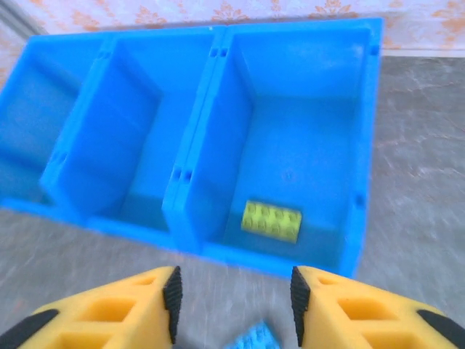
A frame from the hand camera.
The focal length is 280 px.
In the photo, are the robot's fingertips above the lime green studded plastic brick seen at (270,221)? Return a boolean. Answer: False.
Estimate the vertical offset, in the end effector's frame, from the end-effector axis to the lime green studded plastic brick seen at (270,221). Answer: 11.6 cm down.
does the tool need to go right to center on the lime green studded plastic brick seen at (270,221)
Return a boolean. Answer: True
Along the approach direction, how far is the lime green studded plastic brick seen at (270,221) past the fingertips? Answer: 19.3 cm.
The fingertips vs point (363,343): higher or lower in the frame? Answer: Higher.
